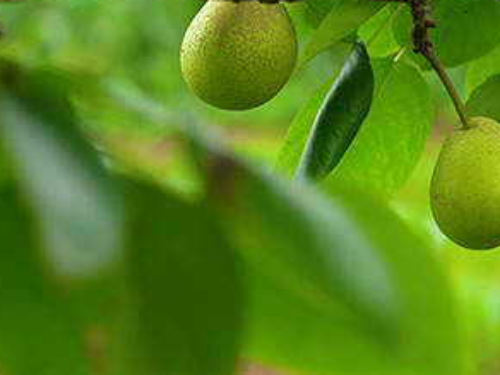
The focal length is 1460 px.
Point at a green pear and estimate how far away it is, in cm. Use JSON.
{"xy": [485, 185], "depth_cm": 72.9}
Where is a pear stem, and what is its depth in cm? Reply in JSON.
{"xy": [434, 59], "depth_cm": 71.7}
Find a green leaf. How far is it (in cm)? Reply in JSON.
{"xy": [60, 180], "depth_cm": 41.5}
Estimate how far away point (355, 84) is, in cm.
74.2
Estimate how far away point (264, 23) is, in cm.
76.6
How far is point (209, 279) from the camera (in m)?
0.454
